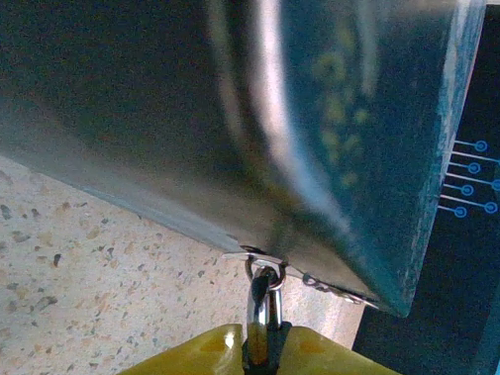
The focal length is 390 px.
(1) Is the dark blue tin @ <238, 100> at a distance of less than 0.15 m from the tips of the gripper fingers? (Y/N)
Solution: Y
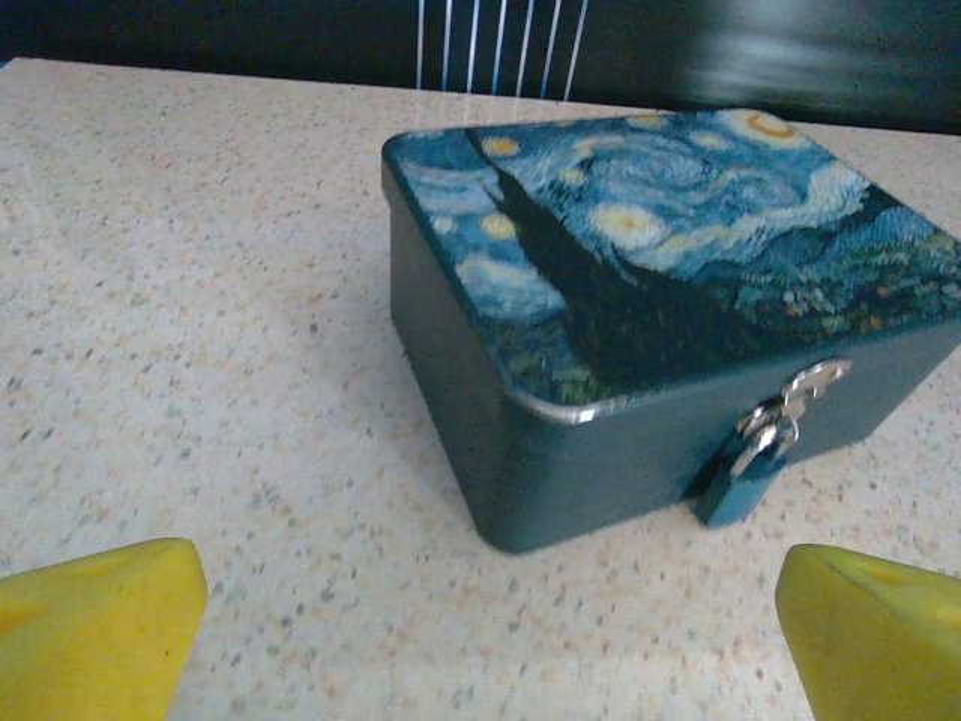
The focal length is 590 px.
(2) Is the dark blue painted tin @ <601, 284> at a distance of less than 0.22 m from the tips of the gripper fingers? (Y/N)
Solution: Y
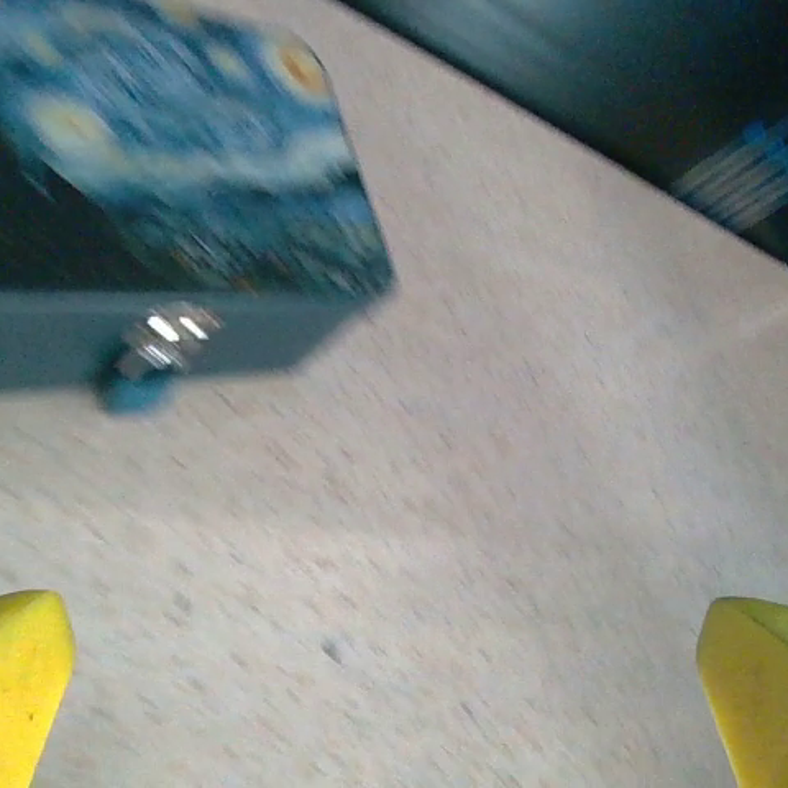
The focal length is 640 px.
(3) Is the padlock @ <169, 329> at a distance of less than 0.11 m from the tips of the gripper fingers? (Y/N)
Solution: N
